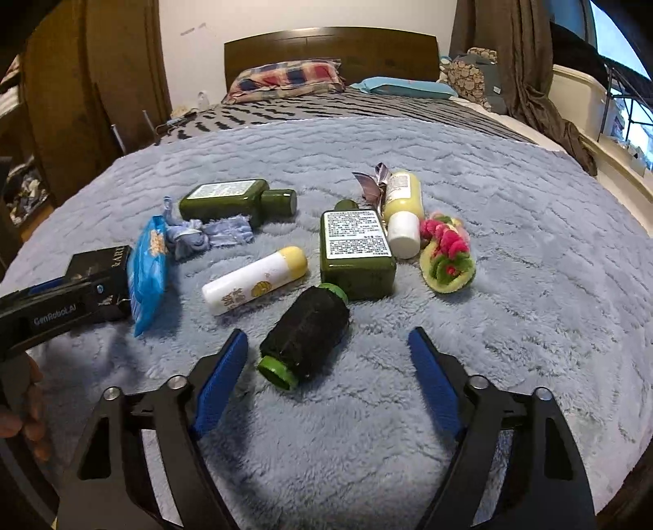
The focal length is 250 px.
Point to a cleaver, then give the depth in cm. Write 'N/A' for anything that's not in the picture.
N/A
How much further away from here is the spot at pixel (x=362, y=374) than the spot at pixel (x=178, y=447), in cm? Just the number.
6
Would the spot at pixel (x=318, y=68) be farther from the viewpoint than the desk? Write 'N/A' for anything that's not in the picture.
N/A
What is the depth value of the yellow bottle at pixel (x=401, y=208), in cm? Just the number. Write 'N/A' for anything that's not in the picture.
17
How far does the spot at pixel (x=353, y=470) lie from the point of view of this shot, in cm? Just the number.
7
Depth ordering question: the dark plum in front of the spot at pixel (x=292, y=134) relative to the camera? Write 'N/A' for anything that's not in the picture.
N/A
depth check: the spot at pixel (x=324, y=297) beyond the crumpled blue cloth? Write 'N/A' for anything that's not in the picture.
No
